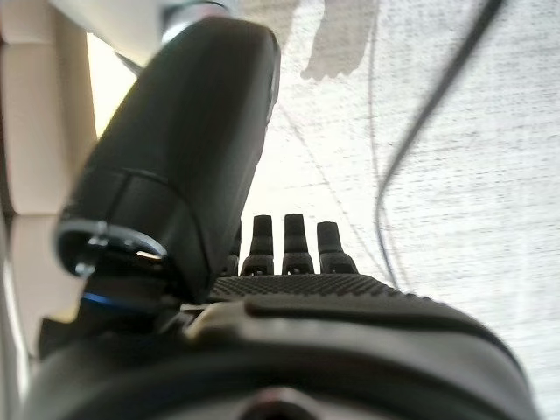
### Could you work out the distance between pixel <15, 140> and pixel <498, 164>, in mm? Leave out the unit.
865

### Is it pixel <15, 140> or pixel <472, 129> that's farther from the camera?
pixel <472, 129>

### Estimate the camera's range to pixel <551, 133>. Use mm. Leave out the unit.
537

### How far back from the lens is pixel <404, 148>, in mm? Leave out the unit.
577

